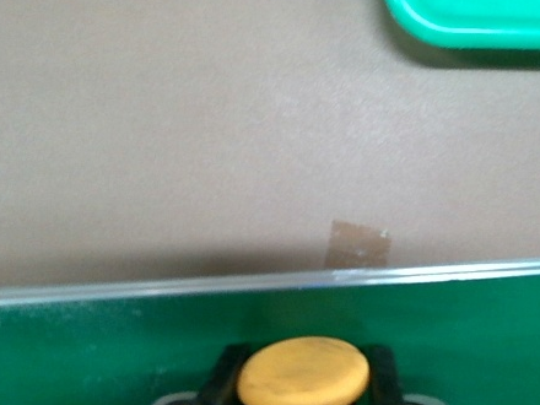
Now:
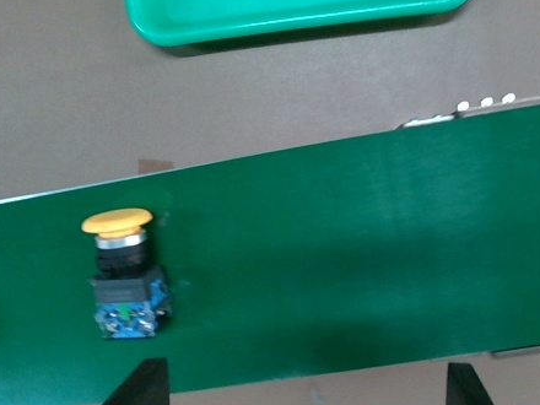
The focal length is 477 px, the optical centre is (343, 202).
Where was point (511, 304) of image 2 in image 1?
out of view
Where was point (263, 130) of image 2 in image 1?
out of view
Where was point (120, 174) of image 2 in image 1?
[302, 241]
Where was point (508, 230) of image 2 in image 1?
out of view
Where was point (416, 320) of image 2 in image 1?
out of view
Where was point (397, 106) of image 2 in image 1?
out of view
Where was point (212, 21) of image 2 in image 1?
[505, 20]
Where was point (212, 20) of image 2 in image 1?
[501, 19]
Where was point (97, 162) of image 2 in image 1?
[265, 216]
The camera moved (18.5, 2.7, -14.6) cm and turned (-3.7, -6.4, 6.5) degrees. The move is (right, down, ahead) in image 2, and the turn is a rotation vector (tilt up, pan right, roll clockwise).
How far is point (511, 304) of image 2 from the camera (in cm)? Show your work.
Match in image 1: out of view, so can't triangulate
Depth by eye ≈ 30.1 cm
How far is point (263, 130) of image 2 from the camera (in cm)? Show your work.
Match in image 1: out of view, so can't triangulate
Depth by eye ≈ 36.7 cm
